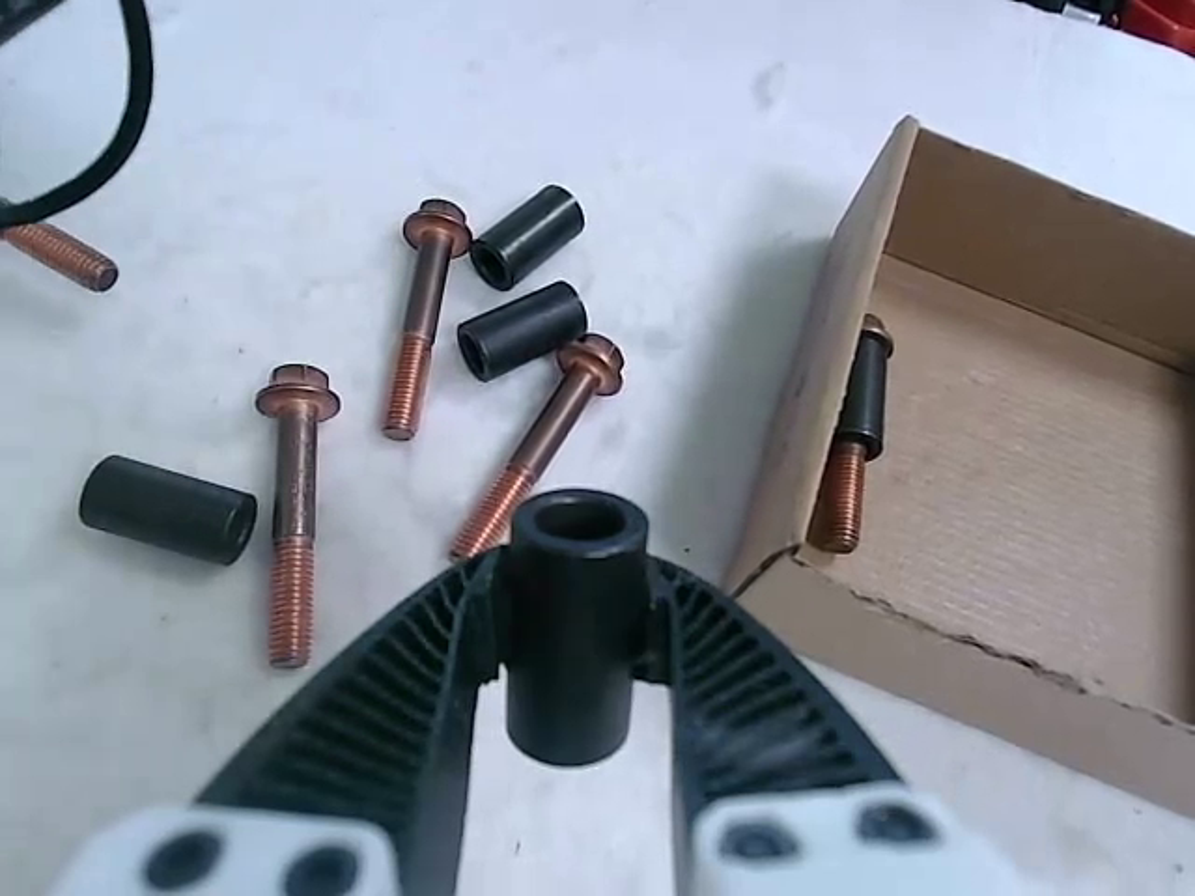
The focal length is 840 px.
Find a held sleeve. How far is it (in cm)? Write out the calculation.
Pixel: (564, 644)
Edges: (572, 766), (579, 490)
Apparent size = √((579 - 572)² + (766 - 490)²) = 276 px
Actual size ≈ 4.3 cm
Depth = focal length × actual size / apparent size = 840 × 4.3 / 276 = 13.1 cm
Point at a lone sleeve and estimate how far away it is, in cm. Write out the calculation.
Pixel: (170, 510)
Edges: (157, 548), (178, 472)
Apparent size = √((178 - 157)² + (548 - 472)²) = 79 px
Actual size ≈ 1.8 cm
Depth = focal length × actual size / apparent size = 840 × 1.8 / 79 = 19.1 cm
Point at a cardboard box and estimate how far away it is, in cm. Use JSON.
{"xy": [822, 400], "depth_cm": 20.7}
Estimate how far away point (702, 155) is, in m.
0.311
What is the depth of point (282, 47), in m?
0.304
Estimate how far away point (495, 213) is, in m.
0.281
